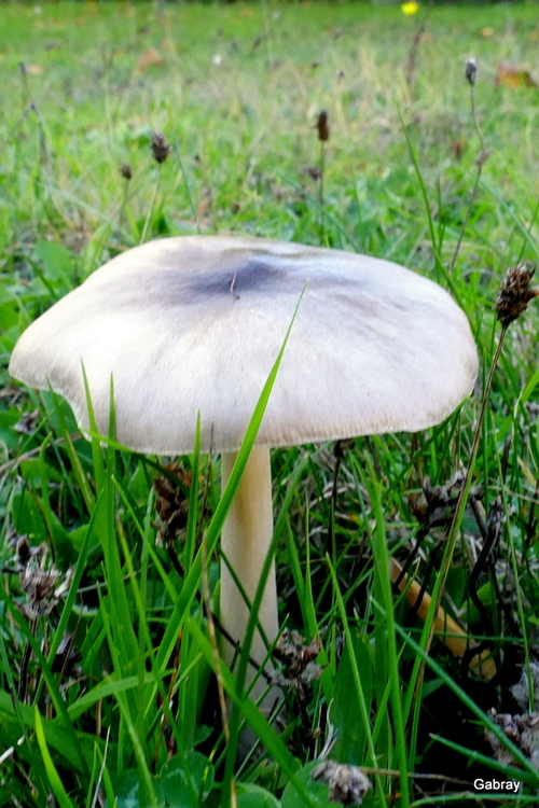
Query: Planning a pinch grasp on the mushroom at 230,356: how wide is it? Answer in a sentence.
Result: A grasp on the mushroom at 230,356 requires a jaw opening of about 97 mm.
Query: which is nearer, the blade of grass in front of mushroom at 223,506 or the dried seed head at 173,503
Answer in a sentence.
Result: Of the blade of grass in front of mushroom at 223,506 and the dried seed head at 173,503, the camera is closer to the blade of grass in front of mushroom.
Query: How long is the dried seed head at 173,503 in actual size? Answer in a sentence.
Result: The true length of the dried seed head at 173,503, not its pixel size, is 18 mm.
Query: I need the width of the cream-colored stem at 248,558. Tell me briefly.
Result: Edge to edge, the cream-colored stem at 248,558 spans 12 mm.
